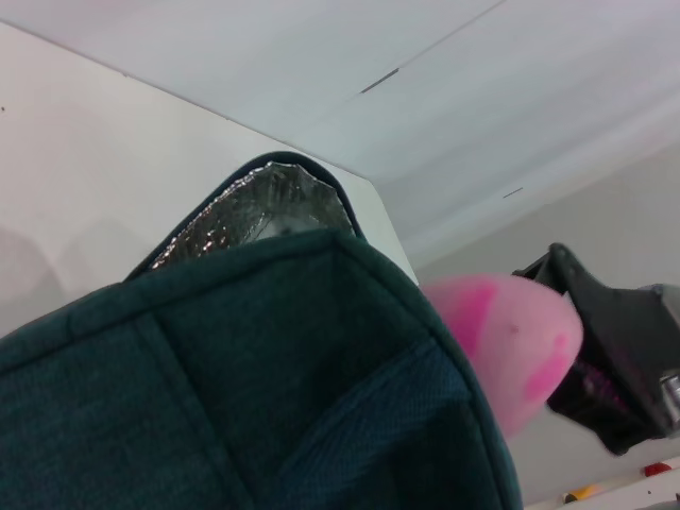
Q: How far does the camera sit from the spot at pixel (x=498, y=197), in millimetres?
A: 1322
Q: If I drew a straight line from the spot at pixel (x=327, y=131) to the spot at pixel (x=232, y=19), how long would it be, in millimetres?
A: 250
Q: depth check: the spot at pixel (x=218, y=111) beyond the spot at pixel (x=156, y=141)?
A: Yes.
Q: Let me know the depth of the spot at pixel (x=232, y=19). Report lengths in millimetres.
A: 477
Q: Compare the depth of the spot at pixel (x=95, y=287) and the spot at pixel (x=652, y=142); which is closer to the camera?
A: spot at pixel (x=95, y=287)
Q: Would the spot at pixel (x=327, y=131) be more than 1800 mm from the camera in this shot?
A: No.
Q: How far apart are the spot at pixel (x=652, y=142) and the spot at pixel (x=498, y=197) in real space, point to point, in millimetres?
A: 392
